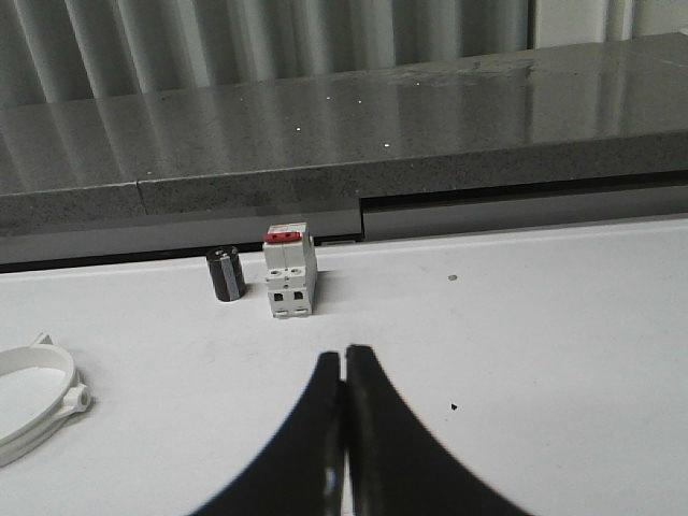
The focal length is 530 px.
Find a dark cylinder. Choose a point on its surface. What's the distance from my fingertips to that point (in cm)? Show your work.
Where the fingertips would meet: pixel (354, 390), depth ≈ 11.7 cm
Dark cylinder: pixel (223, 258), depth ≈ 48.8 cm
Forward = object depth − fingertip depth = 48.8 − 11.7 = 37.1 cm
Right of the fingertips ≈ -11.1 cm
Down from the fingertips ≈ -2.0 cm
Straight-line distance = √(forward² + right² + down²) = √(37.1² + (-11.1)² + (-2.0)²) = 38.8 cm
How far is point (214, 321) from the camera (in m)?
0.477
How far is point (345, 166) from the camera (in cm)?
53.1
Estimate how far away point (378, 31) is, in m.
1.012
